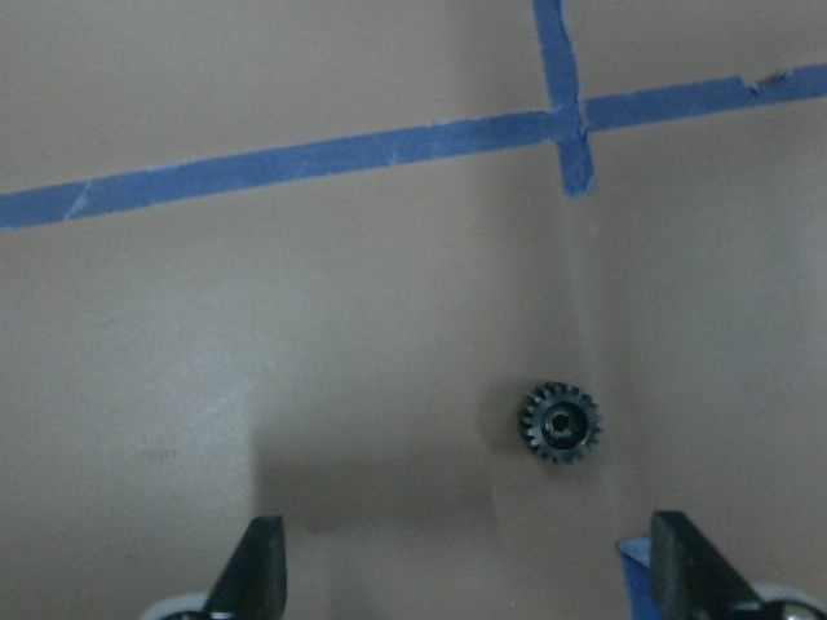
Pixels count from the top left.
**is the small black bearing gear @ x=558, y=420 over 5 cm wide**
no

